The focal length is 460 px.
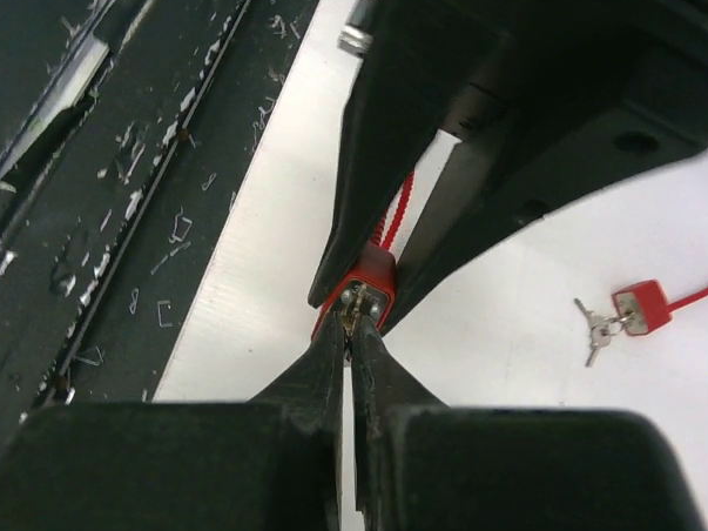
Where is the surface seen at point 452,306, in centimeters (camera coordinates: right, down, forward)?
(6.1, 2.5, 28.6)

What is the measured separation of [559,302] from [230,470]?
324 millimetres

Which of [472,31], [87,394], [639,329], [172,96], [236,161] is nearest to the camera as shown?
[472,31]

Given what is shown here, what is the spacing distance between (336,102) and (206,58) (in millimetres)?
82

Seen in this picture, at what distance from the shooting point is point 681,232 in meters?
0.388

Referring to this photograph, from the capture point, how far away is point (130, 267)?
9.49 inches

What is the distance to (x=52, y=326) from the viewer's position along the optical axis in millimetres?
205

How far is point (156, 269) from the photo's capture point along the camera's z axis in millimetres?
245

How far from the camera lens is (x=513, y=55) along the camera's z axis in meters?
0.099

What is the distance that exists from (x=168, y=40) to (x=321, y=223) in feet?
0.451

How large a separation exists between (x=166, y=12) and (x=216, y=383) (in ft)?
0.706

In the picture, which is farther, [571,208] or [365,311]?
[571,208]

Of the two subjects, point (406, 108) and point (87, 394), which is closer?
point (406, 108)

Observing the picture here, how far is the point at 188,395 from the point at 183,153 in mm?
138

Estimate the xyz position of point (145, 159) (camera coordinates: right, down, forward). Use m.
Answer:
(-0.110, -0.056, 0.240)

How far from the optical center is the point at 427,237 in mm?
143

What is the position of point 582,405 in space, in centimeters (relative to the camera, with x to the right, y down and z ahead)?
(15.1, 9.3, 30.1)

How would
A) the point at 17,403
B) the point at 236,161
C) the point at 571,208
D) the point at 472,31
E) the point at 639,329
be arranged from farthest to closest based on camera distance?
the point at 571,208, the point at 639,329, the point at 236,161, the point at 17,403, the point at 472,31

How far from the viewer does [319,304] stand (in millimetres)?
163

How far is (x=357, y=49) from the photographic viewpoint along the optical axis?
0.507 ft

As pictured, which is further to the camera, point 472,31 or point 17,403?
point 17,403

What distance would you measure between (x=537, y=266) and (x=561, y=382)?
7.9cm

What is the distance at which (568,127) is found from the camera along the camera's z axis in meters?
0.091
